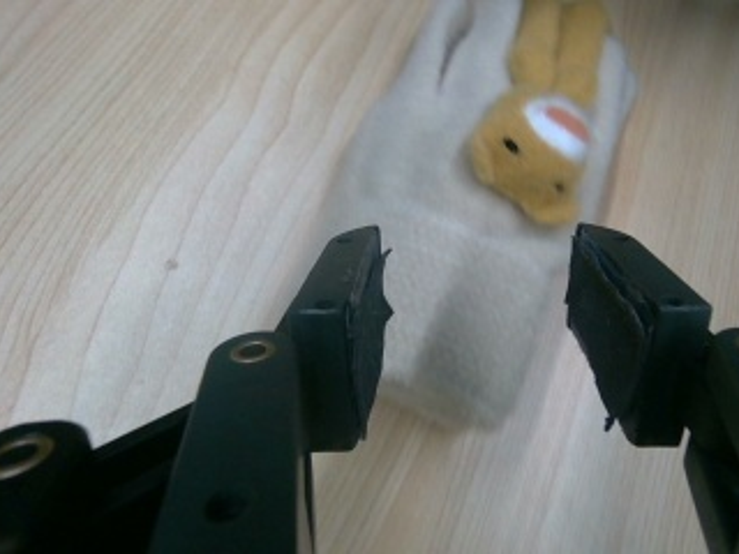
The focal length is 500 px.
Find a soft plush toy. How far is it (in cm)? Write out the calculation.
Position in the image: (530, 144)
Edges: (499, 98), (590, 115)
Size in the image = √((590 − 499)² + (115 − 98)²) = 93 px
True size ≈ 2.9 cm
Distance = focal length × true size ÷ size in the image = 500 × 2.9 ÷ 93 = 15.6 cm
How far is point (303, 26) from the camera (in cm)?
22.4
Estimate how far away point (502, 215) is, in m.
0.158
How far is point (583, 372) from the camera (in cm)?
18.3
